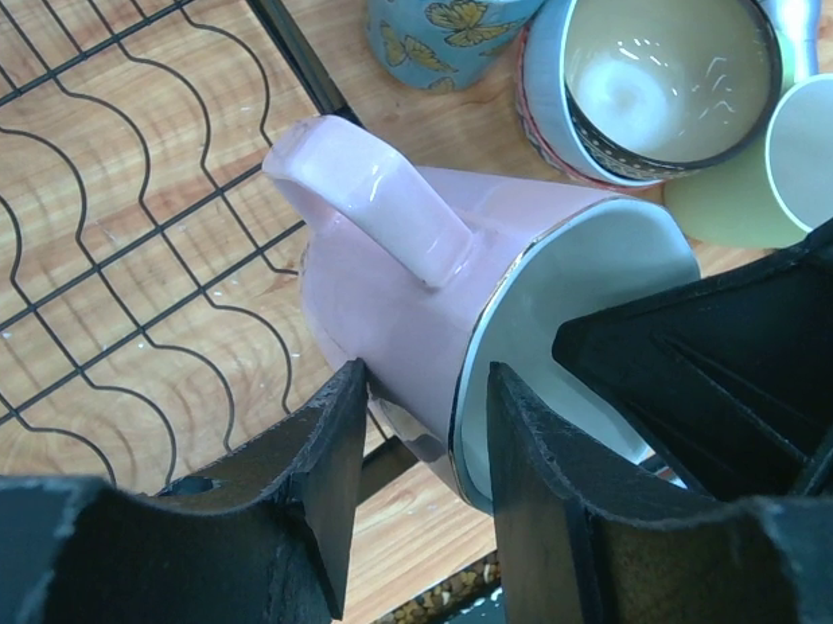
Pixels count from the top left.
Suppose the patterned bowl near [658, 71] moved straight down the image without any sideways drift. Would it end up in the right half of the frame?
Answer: Yes.
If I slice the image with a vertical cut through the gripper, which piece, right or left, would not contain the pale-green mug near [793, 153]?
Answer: Left.
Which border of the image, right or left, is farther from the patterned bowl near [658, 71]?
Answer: Left.
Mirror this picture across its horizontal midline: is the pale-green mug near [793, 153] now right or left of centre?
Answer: Right.
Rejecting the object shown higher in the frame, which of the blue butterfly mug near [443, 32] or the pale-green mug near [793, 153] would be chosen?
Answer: The pale-green mug.
